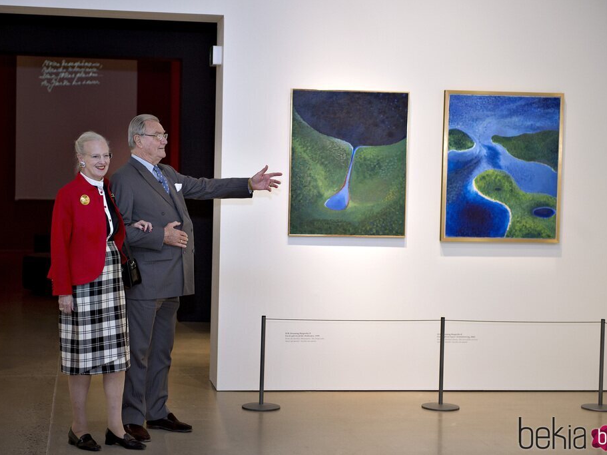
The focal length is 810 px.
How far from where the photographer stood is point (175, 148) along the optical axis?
1043cm

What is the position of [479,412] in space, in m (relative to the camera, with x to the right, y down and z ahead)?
(1.27, 1.34, 5.88)

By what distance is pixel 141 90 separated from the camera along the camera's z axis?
1438cm

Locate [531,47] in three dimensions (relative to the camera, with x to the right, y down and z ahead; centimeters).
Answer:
(184, -145, 657)

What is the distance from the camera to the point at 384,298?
21.4 feet

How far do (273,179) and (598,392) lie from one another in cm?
328

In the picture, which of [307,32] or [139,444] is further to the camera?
[307,32]

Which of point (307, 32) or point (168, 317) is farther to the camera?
point (307, 32)

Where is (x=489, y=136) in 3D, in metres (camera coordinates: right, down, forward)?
(1.49, -0.73, 6.52)

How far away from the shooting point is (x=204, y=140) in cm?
967

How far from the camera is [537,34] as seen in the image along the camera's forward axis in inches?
259

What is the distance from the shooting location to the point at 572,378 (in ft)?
21.9

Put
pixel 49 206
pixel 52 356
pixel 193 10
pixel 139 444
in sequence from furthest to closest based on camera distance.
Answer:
pixel 49 206 > pixel 52 356 > pixel 193 10 > pixel 139 444

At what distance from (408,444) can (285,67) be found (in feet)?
9.85

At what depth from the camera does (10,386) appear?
6447 millimetres

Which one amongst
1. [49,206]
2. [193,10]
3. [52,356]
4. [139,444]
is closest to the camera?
[139,444]

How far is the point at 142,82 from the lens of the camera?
14.5 meters

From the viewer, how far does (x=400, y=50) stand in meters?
6.45

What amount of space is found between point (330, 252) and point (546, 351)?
77.3 inches

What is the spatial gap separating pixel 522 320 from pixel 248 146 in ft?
8.64

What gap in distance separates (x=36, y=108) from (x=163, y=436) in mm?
12677

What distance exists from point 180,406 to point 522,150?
3340mm

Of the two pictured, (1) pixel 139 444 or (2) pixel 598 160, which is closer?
(1) pixel 139 444
